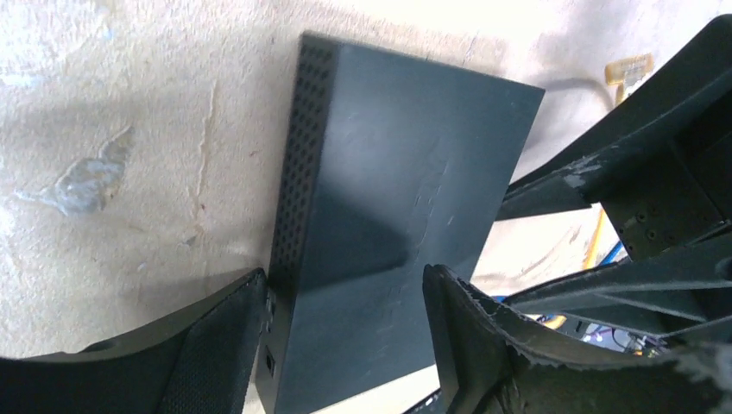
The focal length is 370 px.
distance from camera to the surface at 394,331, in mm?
172 mm
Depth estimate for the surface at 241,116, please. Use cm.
11.6 cm
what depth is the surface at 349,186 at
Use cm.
12.1 cm
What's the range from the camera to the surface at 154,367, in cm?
6.1 cm
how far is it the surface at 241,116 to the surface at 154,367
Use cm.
7.8 cm
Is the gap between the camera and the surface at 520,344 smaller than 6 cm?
no
